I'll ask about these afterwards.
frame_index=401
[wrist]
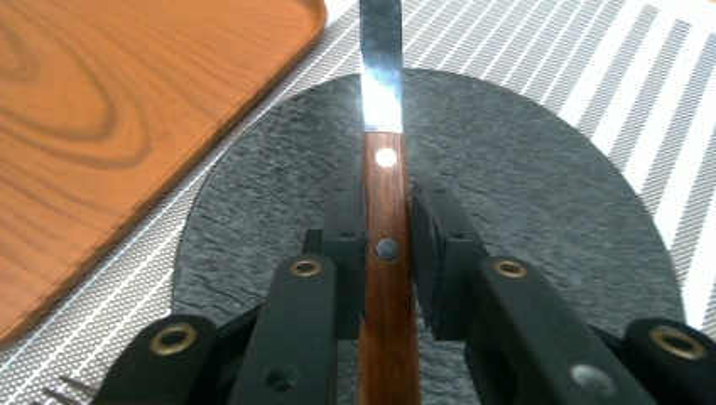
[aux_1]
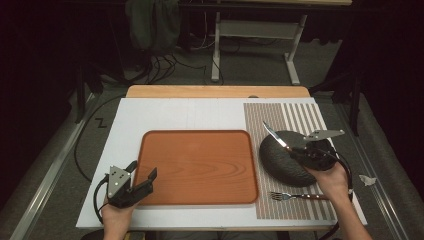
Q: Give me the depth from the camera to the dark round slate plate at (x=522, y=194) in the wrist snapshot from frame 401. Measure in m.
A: 0.180 meters
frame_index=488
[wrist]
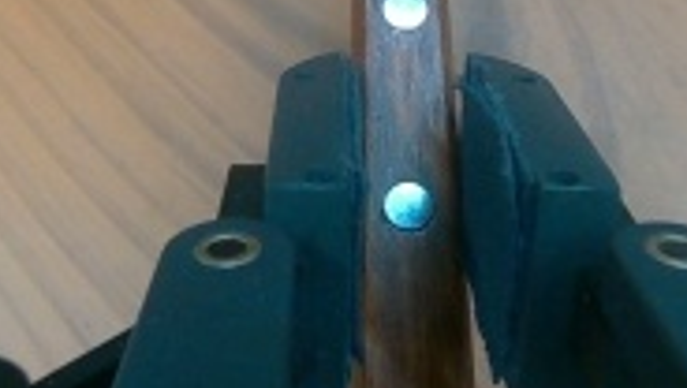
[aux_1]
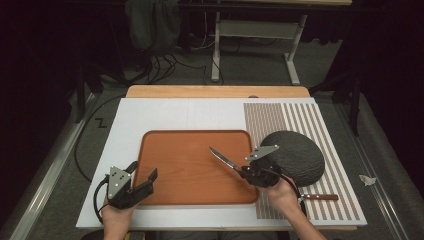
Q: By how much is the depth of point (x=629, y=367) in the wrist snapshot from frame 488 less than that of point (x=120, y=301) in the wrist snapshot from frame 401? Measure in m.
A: 0.092 meters
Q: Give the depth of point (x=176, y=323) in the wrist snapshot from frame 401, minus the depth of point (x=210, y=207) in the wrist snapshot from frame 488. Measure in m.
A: -0.080 meters
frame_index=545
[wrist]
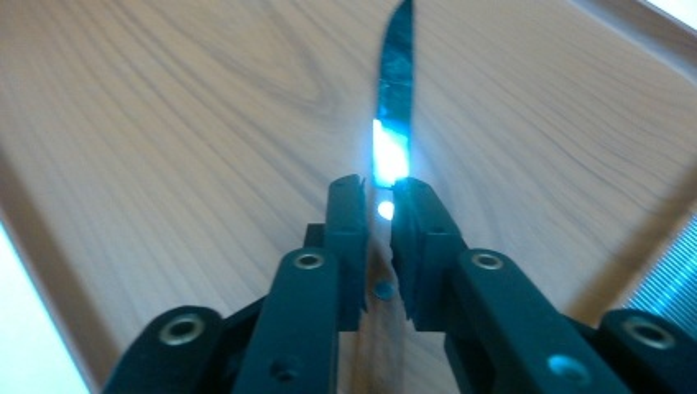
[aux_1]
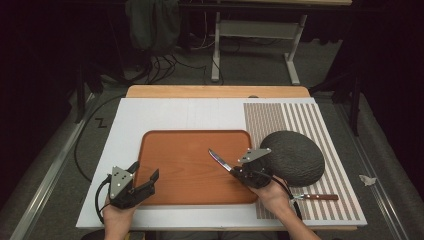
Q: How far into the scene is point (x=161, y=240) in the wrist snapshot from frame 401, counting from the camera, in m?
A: 0.177 meters
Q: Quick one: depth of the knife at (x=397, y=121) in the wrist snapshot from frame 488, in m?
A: 0.100 meters
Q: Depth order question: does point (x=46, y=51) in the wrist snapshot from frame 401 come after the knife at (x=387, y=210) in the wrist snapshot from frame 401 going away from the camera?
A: yes
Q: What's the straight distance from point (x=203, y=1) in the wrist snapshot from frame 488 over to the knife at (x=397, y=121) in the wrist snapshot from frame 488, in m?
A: 0.067 meters
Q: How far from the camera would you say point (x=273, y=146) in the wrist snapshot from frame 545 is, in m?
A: 0.145 meters
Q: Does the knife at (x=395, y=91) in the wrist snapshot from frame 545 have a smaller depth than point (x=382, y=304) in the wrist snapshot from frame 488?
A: no
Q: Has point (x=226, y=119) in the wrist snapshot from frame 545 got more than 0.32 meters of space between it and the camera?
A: no
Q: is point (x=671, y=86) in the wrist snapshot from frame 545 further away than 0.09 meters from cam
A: yes
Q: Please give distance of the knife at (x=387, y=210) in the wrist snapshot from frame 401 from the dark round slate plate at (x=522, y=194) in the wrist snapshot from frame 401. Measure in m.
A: 0.107 meters
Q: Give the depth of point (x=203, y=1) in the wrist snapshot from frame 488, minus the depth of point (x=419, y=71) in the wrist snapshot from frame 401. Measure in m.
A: -0.044 meters
